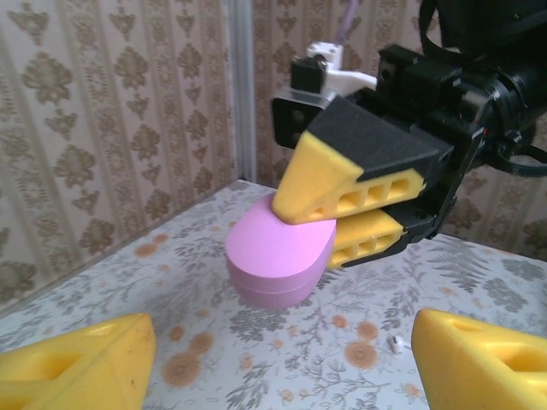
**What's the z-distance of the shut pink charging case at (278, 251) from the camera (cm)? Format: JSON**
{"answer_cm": 12.8}

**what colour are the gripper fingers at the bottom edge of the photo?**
they're yellow.

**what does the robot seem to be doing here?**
a robot arm is holding a small rounded case above the table, maybe to move it or hand it over.

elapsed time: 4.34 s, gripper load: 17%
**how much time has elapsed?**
4.34 s have elapsed.

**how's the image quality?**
a bit soft and grainy, but clear enough

